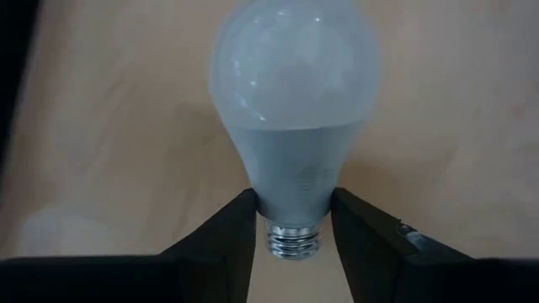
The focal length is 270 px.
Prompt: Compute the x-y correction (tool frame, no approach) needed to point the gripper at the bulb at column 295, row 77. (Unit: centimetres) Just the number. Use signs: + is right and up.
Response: +0.0, +4.7

